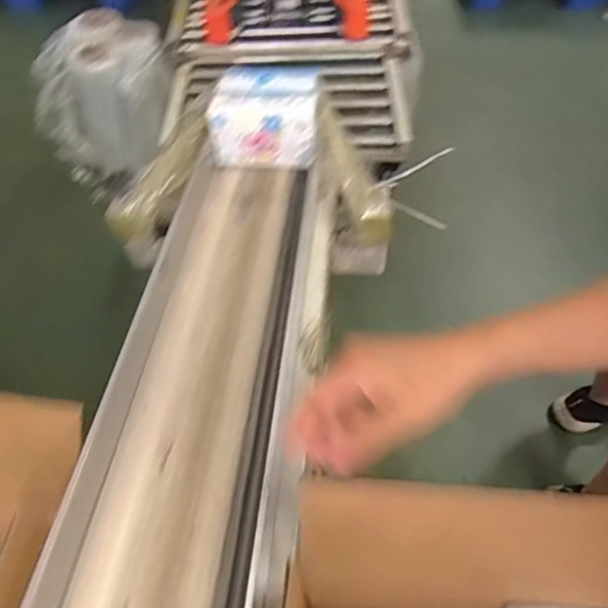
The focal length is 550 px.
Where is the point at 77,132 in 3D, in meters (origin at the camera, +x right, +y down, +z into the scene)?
(-0.739, -0.559, 1.803)

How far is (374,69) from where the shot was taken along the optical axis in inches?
58.59

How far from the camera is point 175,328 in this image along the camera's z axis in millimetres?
599

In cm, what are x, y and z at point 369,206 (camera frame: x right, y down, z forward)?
(7.6, -11.4, 64.6)

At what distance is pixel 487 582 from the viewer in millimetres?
448

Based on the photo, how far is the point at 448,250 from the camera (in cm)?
229.6

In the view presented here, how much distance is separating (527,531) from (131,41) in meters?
1.60

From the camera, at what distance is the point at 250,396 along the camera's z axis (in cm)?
55.5

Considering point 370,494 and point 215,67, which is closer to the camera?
point 370,494

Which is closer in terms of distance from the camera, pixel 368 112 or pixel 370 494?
pixel 370 494

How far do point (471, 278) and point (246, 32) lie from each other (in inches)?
52.41

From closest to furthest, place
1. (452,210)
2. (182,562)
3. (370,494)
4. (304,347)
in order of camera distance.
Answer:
(370,494)
(182,562)
(304,347)
(452,210)

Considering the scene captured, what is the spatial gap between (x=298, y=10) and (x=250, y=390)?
148.4 cm

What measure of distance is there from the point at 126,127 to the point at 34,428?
1.36 m

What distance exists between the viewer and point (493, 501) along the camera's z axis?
1.242 ft

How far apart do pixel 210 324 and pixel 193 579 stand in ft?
0.83

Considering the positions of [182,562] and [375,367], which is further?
[182,562]

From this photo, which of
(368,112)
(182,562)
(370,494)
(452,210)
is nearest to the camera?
(370,494)

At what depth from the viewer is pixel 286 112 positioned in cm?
72.6

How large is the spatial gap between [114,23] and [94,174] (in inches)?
19.89

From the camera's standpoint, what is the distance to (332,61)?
152.1 cm

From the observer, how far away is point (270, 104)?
28.94 inches

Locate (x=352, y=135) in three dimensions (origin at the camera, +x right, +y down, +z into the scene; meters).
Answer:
(0.115, -0.401, 1.313)
